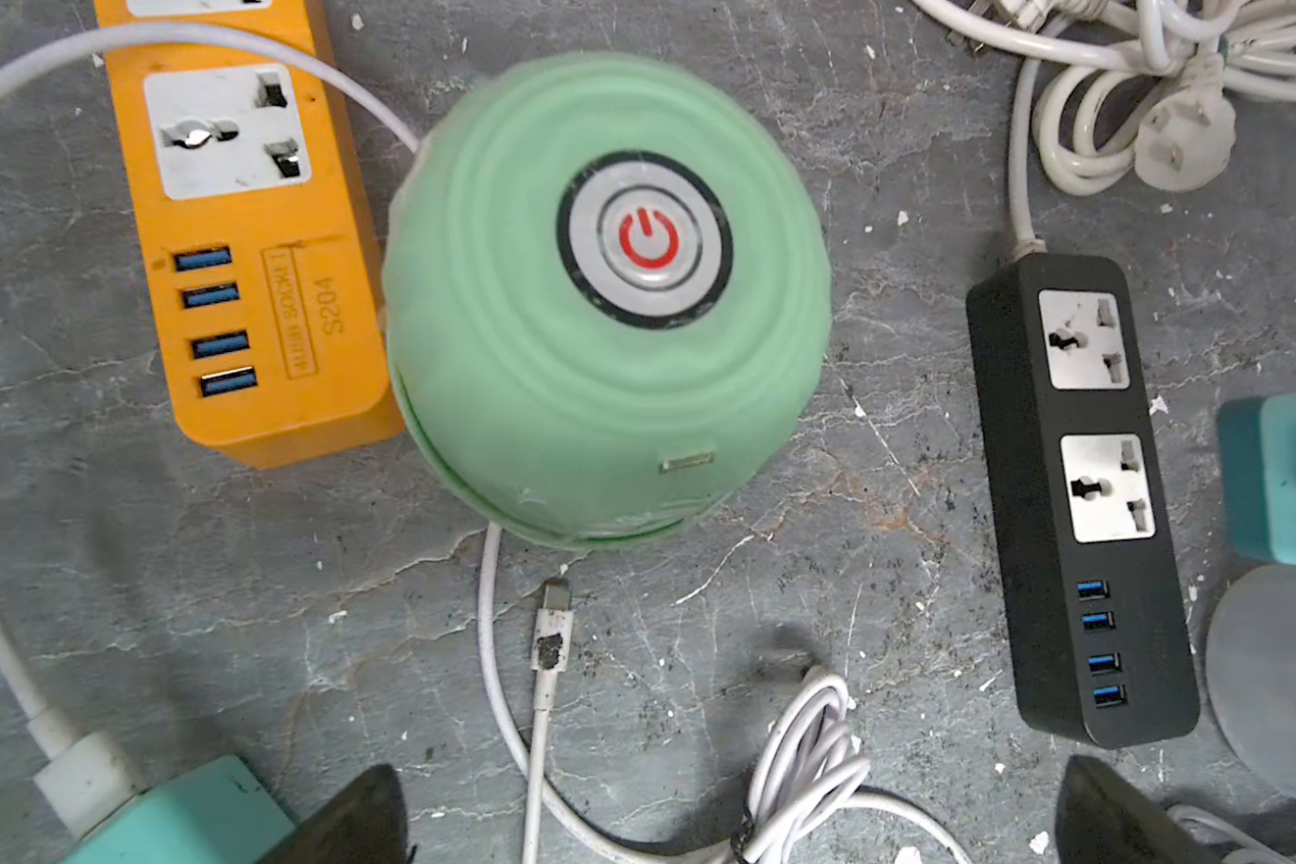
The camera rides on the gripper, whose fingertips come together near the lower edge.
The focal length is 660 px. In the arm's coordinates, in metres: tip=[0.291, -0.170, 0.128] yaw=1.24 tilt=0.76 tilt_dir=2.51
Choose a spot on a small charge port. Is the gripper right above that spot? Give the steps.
Small charge port: pixel (688, 459)
Spot straight below the gripper: (630, 708)
Offset right in the image ≈ -0.007 m, ignoring height (the point only appears right of the landing spot because of the viewpoint)
Offset up in the image ≈ 0.048 m
Image right, in the arm's axes = (cos(yaw), sin(yaw)) = (cos(1.24), sin(1.24)) = (0.325, 0.946)
Image up, in the arm's axes = (-sin(yaw), cos(yaw)) = (-0.946, 0.325)
Move = offset right × image right + offset up × image up = -0.007 × (0.325, 0.946) + 0.048 × (-0.946, 0.325) = (-0.048, 0.009) m
New position = tip + move = (0.291, -0.170) + (-0.048, 0.009) = (0.243, -0.161) m
Distance to move = √((-0.048)² + 0.009²) = 0.049 m
Lined up (within 0.02 m)? 0.049 ≥ 0.02, so no
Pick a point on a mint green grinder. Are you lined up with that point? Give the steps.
Mint green grinder: pixel (609, 303)
Spot straight below the gripper: (630, 708)
Offset right in the image ≈ -0.021 m
Offset up in the image ≈ 0.071 m
Image right, in the arm's axes = (cos(yaw), sin(yaw)) = (cos(1.24), sin(1.24)) = (0.325, 0.946)
Image up, in the arm's axes = (-sin(yaw), cos(yaw)) = (-0.946, 0.325)
Move = offset right × image right + offset up × image up = -0.021 × (0.325, 0.946) + 0.071 × (-0.946, 0.325) = (-0.074, 0.003) m
New position = tip + move = (0.291, -0.170) + (-0.074, 0.003) = (0.217, -0.167) m
Distance to move = √((-0.074)² + 0.003²) = 0.074 m
Lined up (within 0.02 m)? 0.074 ≥ 0.02, so no
